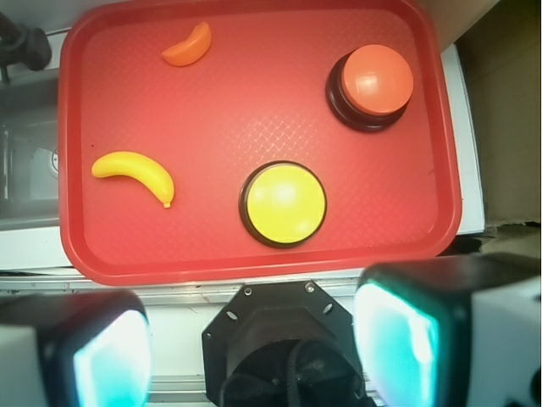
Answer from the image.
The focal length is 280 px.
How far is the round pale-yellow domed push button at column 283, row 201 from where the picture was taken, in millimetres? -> Its depth is about 261 mm.
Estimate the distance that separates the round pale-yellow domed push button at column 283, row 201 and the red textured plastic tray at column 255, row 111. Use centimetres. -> Around 10.5 cm, point to point.
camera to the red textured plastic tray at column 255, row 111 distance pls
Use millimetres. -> Maybe 296 mm.
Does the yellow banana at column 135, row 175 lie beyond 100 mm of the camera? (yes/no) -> Yes.
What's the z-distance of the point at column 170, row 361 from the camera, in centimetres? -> That's 28.7 cm.
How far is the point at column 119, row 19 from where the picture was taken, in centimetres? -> 29.0 cm.
